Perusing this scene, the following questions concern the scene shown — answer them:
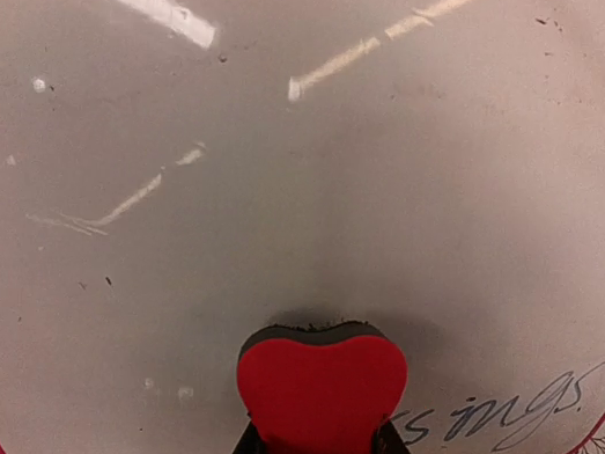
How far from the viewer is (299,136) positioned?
92 millimetres

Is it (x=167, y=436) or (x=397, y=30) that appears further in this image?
(x=167, y=436)

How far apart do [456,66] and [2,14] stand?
0.379 feet

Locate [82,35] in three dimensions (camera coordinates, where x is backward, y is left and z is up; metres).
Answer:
(-0.075, 0.052, 0.045)

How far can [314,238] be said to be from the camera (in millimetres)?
103

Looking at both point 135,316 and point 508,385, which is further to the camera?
point 508,385

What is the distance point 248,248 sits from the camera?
102 millimetres

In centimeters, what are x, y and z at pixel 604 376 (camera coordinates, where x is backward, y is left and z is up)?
(-15.9, -16.3, -8.1)

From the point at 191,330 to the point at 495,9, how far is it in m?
0.123

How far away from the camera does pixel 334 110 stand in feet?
0.297

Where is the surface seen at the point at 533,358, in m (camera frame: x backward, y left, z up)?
(-0.138, -0.096, -0.055)

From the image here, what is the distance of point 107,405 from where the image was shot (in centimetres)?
12.0

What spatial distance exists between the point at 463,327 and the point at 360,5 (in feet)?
0.343

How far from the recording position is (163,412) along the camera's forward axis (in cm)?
12.4

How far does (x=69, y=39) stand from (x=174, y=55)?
0.088ft

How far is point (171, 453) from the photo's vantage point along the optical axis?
5.29 inches

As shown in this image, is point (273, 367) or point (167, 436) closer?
point (273, 367)

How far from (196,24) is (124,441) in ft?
0.481

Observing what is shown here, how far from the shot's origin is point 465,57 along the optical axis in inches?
3.46

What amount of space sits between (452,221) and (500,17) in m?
0.059

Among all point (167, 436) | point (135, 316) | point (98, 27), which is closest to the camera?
point (98, 27)

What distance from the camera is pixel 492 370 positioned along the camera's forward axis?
5.37 inches

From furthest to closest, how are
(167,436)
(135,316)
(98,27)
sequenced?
1. (167,436)
2. (135,316)
3. (98,27)
